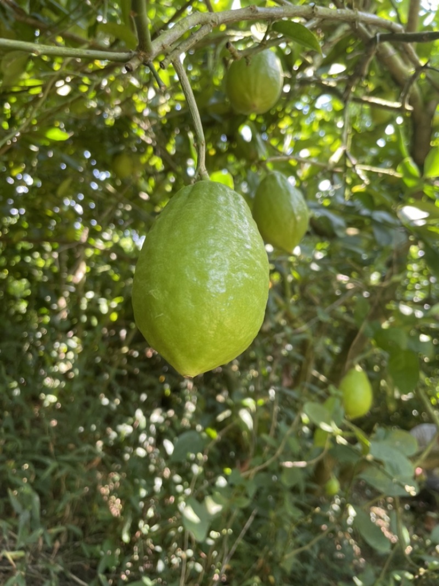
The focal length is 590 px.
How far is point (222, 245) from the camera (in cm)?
36.7
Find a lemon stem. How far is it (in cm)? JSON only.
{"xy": [195, 120], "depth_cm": 35.3}
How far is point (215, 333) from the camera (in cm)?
36.0
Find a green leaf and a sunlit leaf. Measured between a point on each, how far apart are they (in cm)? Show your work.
Green leaf: at (388, 482), depth ≈ 62.2 cm
Sunlit leaf: at (404, 369), depth ≈ 68.0 cm
Gap across the image ≈ 11.6 cm
Depth gap = 68.0 - 62.2 = 5.8 cm
Straight-line distance = √(gap across the image² + depth gap²) = √(11.6² + 5.8²) = 13.0 cm
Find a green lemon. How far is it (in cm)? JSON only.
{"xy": [201, 279], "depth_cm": 35.7}
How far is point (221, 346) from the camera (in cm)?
36.6
